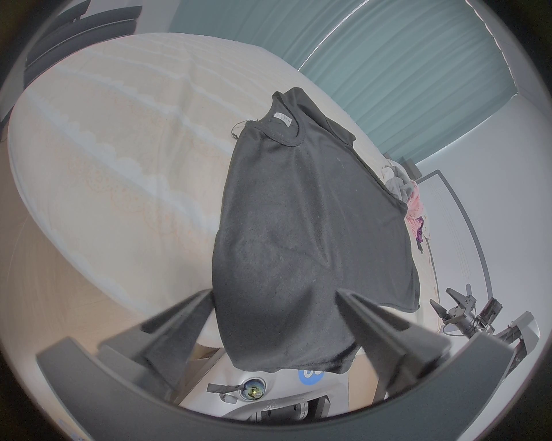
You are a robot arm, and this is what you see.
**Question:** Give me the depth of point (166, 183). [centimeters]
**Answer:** 8.9 centimeters

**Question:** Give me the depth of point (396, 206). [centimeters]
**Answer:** 46.0 centimeters

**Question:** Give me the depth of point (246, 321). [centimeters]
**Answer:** 8.7 centimeters

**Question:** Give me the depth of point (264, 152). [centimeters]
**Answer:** 15.1 centimeters

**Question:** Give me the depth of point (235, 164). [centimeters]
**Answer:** 12.4 centimeters

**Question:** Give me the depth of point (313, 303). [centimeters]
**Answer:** 11.3 centimeters

